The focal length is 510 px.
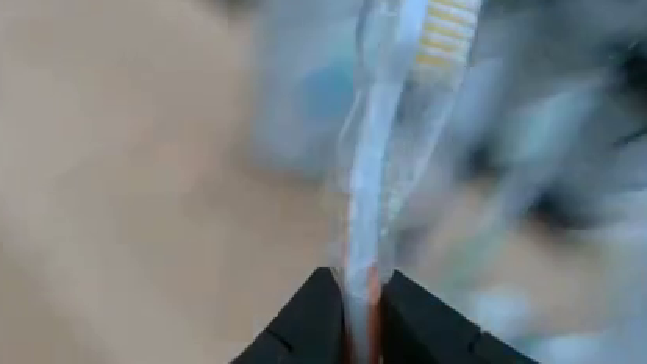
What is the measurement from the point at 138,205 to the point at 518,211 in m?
0.28

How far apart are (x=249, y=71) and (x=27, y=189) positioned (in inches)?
8.30

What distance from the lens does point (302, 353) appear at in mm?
66

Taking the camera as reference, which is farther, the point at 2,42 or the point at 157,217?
the point at 2,42

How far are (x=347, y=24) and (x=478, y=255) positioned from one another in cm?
18.7

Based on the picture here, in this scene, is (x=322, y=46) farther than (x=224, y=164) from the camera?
No

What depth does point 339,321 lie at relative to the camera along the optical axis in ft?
0.26

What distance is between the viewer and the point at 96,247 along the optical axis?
0.32 meters

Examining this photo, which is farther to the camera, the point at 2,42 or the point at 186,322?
the point at 2,42

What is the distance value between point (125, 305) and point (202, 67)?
0.24m

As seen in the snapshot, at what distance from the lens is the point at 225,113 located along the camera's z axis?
0.42 meters

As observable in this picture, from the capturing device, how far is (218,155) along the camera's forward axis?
0.39m

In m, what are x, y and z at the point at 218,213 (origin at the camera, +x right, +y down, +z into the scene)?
(-0.074, 0.022, 0.349)

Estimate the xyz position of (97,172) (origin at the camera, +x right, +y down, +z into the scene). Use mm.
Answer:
(-161, -7, 355)

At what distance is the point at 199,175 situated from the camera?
14.51 inches

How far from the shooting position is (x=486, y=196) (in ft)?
1.33

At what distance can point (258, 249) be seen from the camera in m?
0.34

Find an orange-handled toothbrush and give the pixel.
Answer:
(389, 136)
